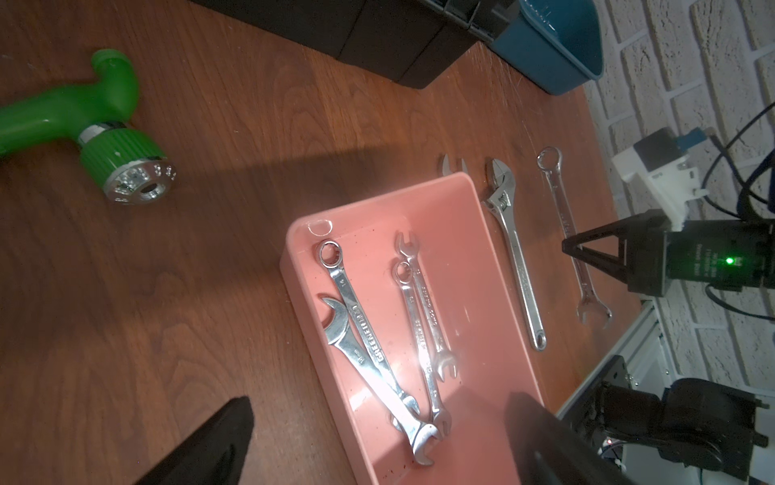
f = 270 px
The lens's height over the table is 231 millimeters.
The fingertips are 143 millimeters off the table.
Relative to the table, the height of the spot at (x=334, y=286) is 0 millimeters.
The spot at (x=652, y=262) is 126 millimeters above the table.
